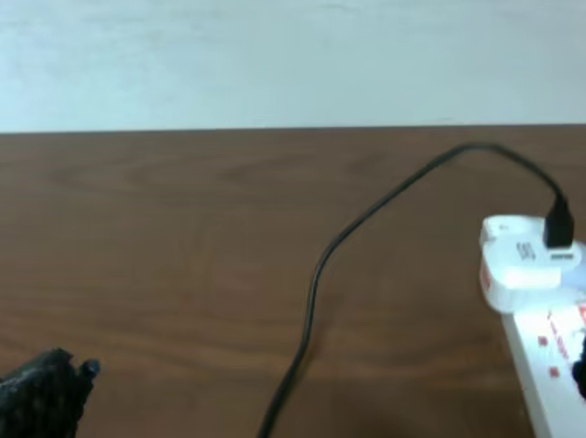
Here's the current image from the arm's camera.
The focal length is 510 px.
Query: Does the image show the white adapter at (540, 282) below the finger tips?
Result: no
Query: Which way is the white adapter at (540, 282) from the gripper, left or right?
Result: right
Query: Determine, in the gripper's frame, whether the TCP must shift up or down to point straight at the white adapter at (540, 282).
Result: down
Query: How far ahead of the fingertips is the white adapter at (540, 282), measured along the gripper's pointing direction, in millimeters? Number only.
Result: 186
